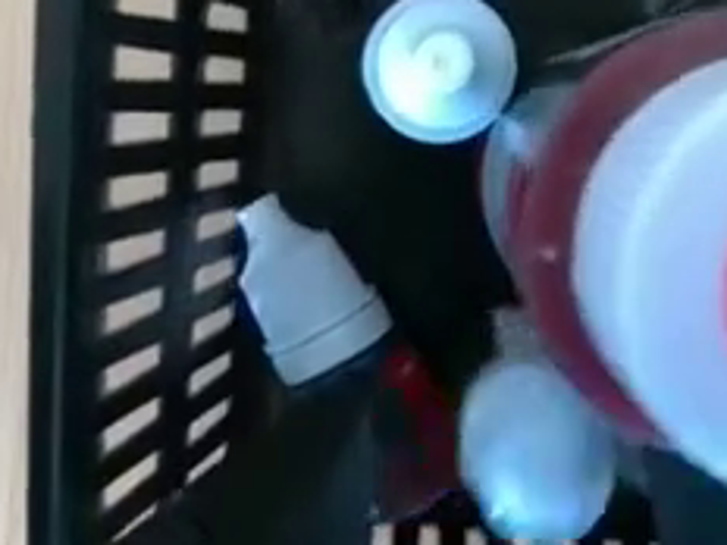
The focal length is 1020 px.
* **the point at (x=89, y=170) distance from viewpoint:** 105 mm
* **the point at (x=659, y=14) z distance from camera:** 144 mm
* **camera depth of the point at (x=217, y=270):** 138 mm
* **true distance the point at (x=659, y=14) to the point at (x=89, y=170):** 85 mm
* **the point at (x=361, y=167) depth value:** 152 mm
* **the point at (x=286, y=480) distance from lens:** 79 mm
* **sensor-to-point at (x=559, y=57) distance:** 144 mm
